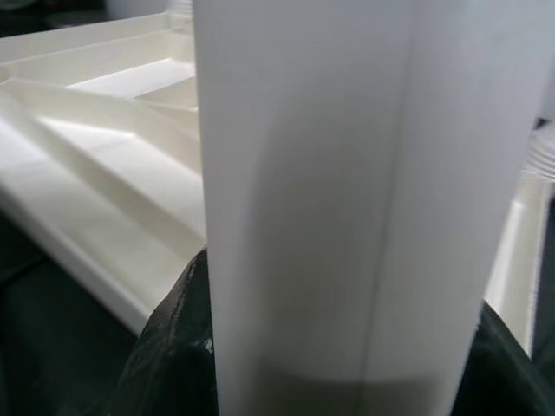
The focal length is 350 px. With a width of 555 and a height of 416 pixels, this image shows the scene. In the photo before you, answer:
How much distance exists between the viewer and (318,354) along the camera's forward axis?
55 mm

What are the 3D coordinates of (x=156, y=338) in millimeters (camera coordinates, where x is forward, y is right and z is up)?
(58, -20, -22)

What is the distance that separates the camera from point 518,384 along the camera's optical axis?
0.06 meters

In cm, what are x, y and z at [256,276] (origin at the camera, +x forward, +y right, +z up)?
(5.4, -0.3, -1.1)

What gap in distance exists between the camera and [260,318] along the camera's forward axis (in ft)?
0.18

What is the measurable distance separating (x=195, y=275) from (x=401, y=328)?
0.04m

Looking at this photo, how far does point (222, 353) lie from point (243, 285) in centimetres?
1.4

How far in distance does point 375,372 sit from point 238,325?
2.3 centimetres

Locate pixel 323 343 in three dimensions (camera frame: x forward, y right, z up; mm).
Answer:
(54, 7, -22)

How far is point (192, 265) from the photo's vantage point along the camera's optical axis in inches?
2.60

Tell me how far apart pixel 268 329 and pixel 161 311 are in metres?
0.02

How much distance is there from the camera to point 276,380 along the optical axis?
57 millimetres

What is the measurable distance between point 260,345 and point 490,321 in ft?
0.13

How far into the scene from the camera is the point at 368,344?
5.4cm

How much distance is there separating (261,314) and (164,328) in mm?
17

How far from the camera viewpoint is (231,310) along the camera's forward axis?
5.8cm

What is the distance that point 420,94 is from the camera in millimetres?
47

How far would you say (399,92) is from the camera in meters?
0.05
